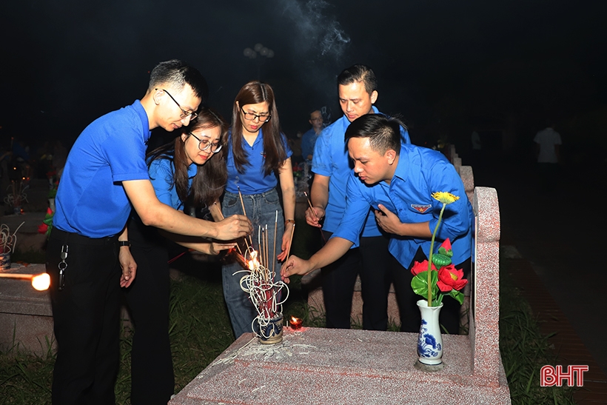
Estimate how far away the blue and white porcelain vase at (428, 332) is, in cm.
208.8
